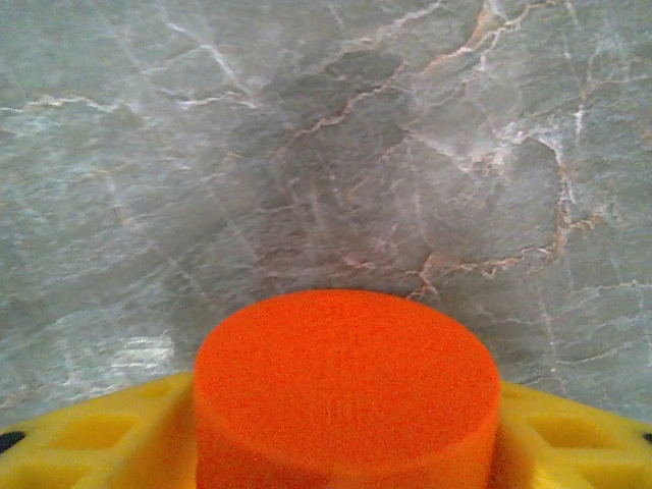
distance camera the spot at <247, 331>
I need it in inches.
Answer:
3.0
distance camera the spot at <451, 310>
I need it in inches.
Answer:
3.8
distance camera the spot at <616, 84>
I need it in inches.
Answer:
3.1
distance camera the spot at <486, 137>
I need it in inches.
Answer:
3.3
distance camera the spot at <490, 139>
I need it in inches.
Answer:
3.3
